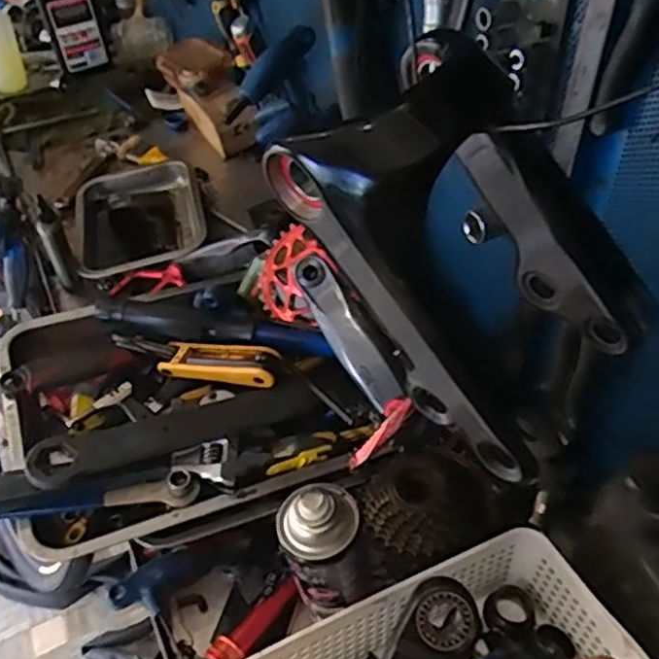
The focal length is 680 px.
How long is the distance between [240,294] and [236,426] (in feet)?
0.583

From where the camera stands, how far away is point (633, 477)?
1.675ft

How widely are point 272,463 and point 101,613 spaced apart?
111.6 cm

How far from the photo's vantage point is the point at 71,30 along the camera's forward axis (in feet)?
4.483

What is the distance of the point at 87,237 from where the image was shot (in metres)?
1.031

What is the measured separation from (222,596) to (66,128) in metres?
1.015

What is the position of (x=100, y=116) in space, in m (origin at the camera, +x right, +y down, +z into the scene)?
(-0.444, -0.413, 1.326)

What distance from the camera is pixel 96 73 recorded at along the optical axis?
1.440 metres

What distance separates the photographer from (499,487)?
2.359 feet

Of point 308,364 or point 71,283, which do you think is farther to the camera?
point 71,283

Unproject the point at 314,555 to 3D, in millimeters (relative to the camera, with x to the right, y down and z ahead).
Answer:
(-11, 168, 511)

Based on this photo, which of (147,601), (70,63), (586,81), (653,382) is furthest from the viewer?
(70,63)

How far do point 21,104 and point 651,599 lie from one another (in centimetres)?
133.8

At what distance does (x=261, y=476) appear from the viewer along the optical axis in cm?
63.2

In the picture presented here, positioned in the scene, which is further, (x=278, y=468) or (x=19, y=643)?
(x=19, y=643)

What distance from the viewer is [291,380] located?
2.233 ft

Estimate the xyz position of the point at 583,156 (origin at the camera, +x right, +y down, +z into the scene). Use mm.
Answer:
(192, -131, 514)

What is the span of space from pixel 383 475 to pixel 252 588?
6.21 inches

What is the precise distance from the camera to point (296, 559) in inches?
20.54

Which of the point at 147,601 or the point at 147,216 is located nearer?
the point at 147,601

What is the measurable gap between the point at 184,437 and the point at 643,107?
1.531ft

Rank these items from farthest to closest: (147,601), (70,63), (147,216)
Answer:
(70,63), (147,216), (147,601)

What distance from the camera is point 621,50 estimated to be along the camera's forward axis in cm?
44.4
